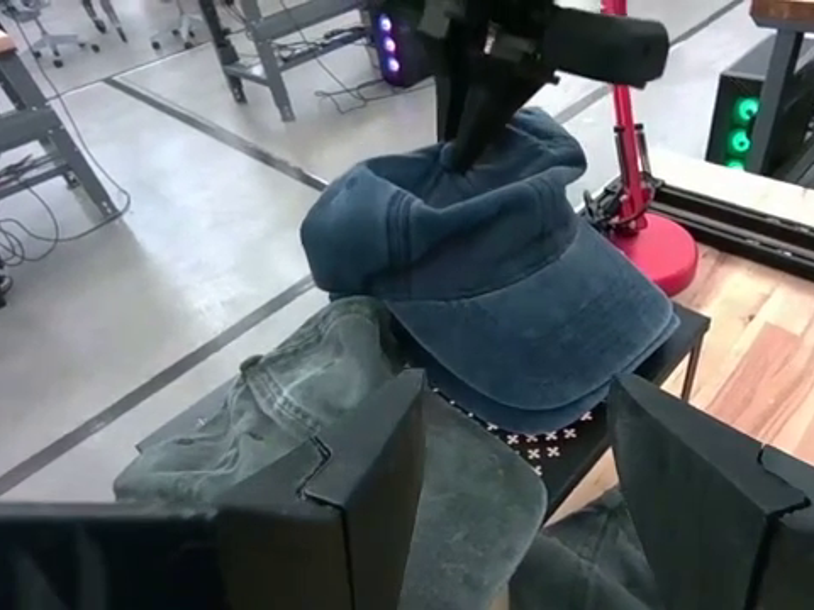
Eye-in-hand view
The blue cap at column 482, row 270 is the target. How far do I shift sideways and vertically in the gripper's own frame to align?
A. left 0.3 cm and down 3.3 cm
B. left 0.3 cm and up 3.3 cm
A
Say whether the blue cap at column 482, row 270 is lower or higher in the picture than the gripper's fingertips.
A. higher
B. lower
A
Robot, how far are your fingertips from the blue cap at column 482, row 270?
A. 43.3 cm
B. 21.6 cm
B
